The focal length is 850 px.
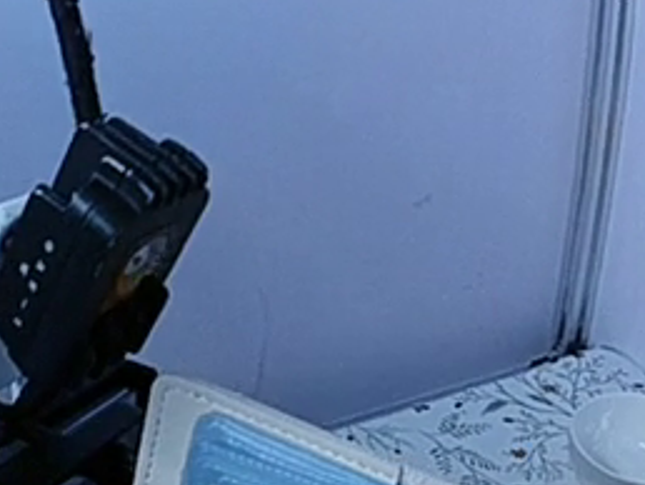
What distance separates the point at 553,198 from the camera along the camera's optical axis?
2.759ft

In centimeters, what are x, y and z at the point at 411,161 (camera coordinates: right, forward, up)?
(7.9, 74.9, 7.2)

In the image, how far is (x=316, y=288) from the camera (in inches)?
29.99

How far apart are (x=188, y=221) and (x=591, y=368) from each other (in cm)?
73.3

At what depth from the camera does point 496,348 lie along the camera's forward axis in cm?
89.2

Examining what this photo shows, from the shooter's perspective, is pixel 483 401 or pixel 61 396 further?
pixel 483 401

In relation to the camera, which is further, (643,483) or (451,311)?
(451,311)

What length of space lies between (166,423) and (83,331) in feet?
0.092

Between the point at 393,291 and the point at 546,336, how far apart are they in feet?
0.735

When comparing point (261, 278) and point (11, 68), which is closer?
point (11, 68)

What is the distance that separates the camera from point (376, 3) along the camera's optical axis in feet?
2.209

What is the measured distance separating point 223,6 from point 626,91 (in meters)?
0.405

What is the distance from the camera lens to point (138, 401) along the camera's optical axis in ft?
0.749

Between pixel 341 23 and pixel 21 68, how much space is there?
253mm

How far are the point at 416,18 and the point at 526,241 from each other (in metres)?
0.272

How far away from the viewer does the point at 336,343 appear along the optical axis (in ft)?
2.613

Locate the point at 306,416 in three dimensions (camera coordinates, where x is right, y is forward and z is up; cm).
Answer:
(-1.5, 81.6, -16.8)

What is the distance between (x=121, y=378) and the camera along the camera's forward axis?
227mm

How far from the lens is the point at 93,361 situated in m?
0.179

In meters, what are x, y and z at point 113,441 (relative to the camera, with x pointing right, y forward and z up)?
(-0.050, 0.197, -0.048)

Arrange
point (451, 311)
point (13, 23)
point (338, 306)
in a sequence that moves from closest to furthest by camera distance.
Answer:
point (13, 23) < point (338, 306) < point (451, 311)

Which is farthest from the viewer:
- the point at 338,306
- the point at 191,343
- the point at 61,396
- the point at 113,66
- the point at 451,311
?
the point at 451,311

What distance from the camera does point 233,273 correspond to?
0.720m
